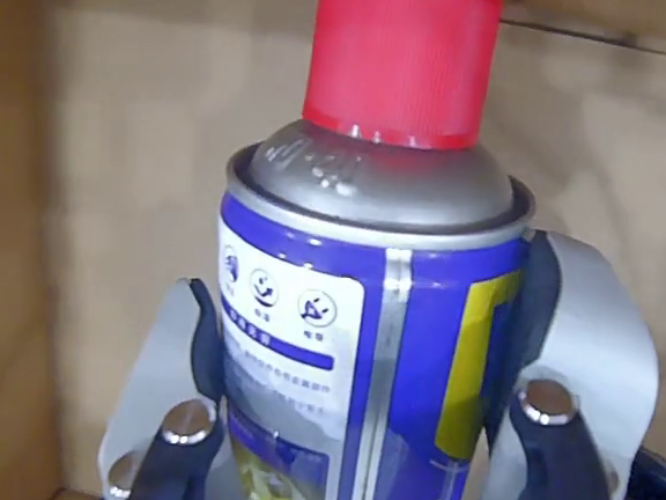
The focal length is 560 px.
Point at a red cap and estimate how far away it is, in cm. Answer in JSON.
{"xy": [404, 38], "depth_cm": 8.8}
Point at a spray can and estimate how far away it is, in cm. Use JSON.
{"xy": [374, 234], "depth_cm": 8.3}
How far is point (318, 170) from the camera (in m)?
0.09
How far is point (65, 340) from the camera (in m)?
0.21
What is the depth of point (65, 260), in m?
0.20
